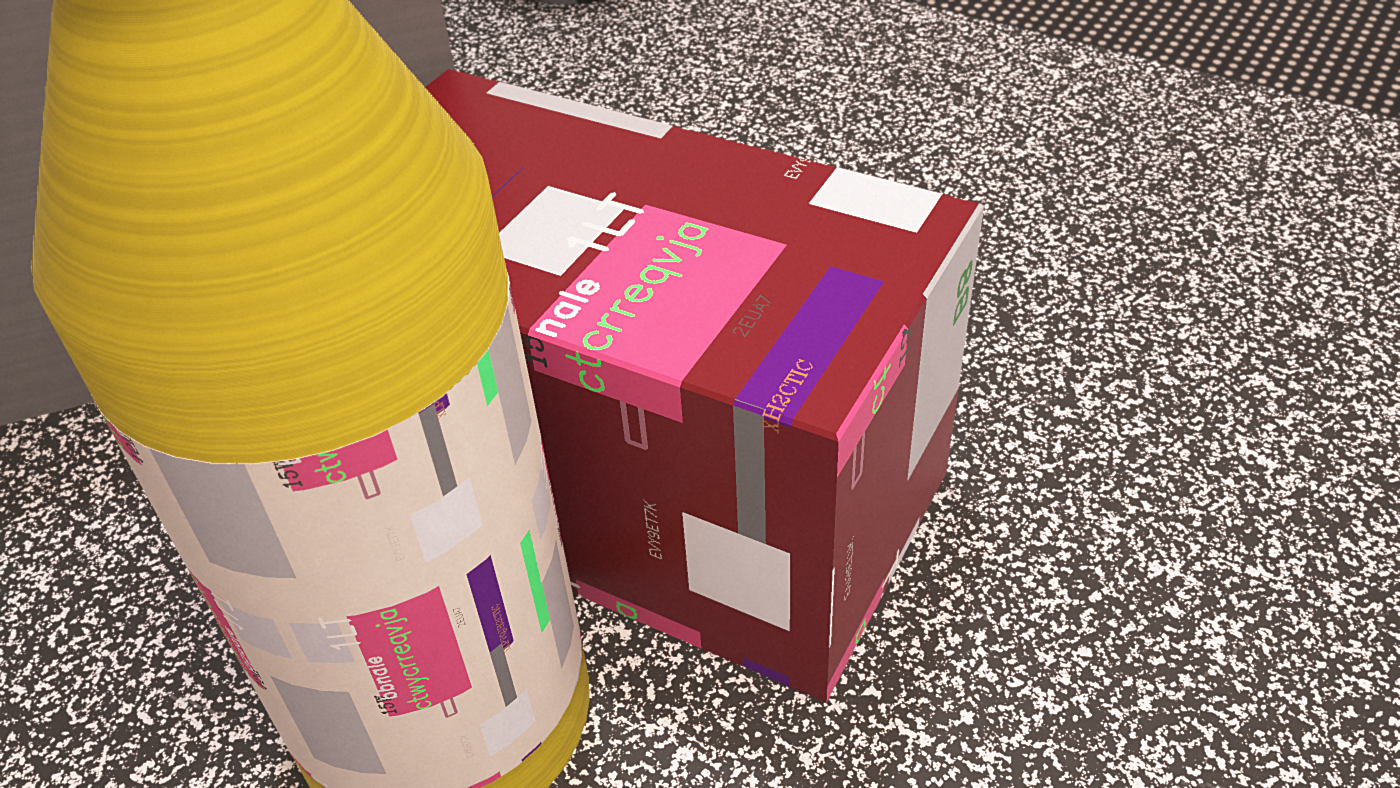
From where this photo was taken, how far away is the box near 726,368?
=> I'd say 20.4 cm.
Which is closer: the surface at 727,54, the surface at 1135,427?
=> The surface at 1135,427, I think.
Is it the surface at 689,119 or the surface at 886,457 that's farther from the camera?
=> The more distant is the surface at 689,119.
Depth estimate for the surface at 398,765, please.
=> The camera is 20.9 cm from the surface at 398,765.
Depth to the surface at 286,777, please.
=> Close to 24.1 cm.
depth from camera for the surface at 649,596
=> That's 25.3 cm.
